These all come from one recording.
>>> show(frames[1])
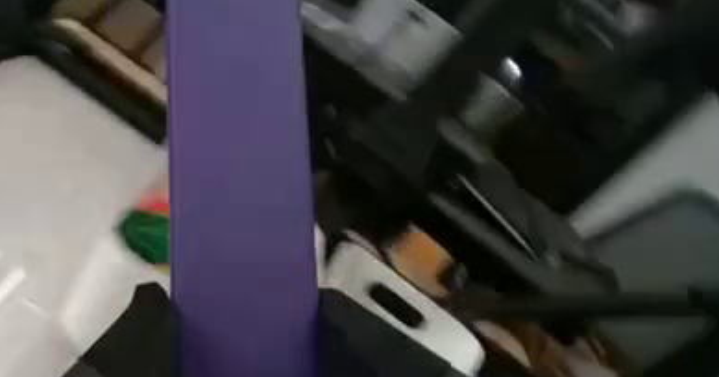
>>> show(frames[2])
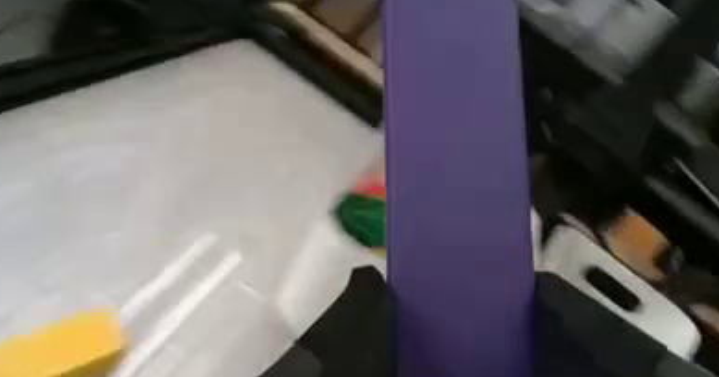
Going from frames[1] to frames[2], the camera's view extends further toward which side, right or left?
Left
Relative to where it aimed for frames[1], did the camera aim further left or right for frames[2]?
Left
